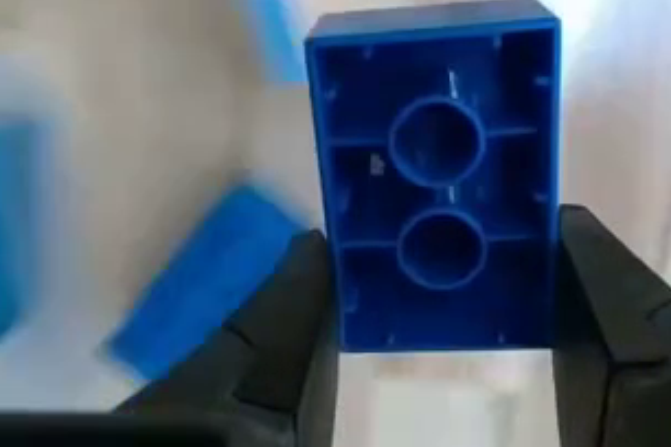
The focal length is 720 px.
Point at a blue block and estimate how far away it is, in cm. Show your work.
Position in the image: (433, 75)
Endpoints: (320, 179), (556, 172)
Span in the image = sqrt((556 - 320)^2 + (179 - 172)^2) = 236 px
Physical span: about 2.9 cm
Depth = focal length * physical span / span in the image = 720 * 2.9 / 236 = 8.8 cm
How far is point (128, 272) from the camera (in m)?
0.220
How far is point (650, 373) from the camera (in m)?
0.066
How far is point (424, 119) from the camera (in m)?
0.088
